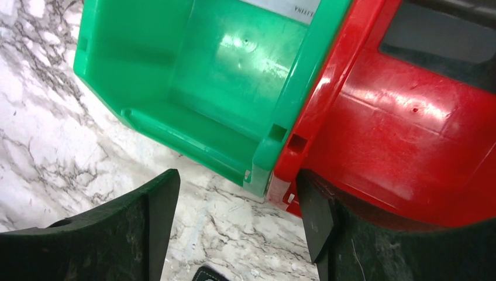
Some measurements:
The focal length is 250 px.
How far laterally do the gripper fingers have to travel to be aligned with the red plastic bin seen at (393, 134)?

Roughly 10.1cm right for the red plastic bin seen at (393, 134).

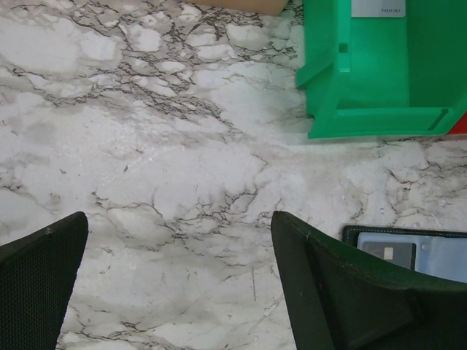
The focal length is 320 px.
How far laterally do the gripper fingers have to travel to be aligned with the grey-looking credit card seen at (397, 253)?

Roughly 19.4cm right for the grey-looking credit card seen at (397, 253).

